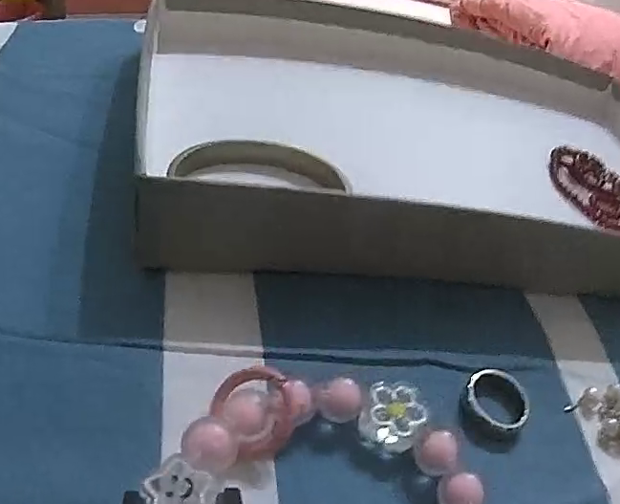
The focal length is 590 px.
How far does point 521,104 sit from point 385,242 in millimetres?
237

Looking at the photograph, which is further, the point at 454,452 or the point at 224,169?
the point at 224,169

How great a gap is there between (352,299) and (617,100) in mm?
323

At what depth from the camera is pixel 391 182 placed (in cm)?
24.7

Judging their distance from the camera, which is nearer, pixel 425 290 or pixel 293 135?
pixel 425 290

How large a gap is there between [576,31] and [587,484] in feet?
4.013

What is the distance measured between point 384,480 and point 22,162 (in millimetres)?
179

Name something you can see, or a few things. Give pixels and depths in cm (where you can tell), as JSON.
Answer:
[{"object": "pink bead bracelet", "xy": [376, 489]}, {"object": "tray", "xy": [376, 226], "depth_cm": 17.9}]

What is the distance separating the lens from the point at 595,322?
21.1 centimetres

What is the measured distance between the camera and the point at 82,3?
168.2 cm

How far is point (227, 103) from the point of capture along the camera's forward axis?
10.73 inches

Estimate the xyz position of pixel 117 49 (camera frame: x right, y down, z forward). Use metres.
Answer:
(-0.104, -0.120, 0.312)

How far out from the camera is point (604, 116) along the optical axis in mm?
389

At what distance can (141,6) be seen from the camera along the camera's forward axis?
1733 mm

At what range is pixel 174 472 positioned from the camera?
4.56 inches

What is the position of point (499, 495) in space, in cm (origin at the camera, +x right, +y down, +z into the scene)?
(5.4, 6.2, 14.4)

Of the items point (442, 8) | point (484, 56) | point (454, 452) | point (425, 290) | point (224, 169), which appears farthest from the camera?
point (442, 8)

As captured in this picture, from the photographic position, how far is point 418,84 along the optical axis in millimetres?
343
